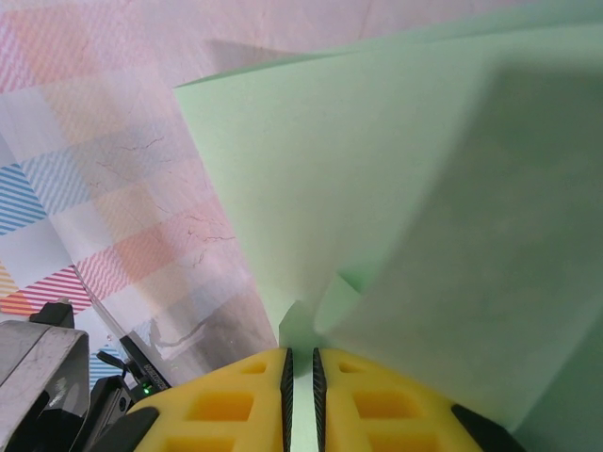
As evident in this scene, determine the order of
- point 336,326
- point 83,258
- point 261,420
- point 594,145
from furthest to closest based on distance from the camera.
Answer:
point 83,258
point 336,326
point 261,420
point 594,145

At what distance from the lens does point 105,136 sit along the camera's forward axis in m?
0.15

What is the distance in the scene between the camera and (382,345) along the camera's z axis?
0.07 metres

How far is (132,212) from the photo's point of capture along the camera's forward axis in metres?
0.17

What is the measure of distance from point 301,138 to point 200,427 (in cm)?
5.0

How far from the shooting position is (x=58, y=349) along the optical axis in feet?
0.34

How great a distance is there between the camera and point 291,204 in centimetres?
7.5

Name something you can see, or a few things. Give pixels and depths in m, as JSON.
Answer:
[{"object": "paper plane", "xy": [396, 189], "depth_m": 0.055}]

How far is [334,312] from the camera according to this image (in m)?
0.08

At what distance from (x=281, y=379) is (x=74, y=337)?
2.83 inches

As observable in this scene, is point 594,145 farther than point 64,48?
No

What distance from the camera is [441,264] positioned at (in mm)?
56

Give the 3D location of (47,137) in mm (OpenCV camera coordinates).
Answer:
(-163, -58, 239)

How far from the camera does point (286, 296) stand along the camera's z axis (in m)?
0.10

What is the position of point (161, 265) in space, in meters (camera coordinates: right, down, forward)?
(-0.064, 0.018, 0.176)

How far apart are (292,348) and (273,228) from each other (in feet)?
0.11

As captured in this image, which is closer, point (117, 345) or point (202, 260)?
point (202, 260)

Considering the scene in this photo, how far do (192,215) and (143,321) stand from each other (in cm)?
21.7
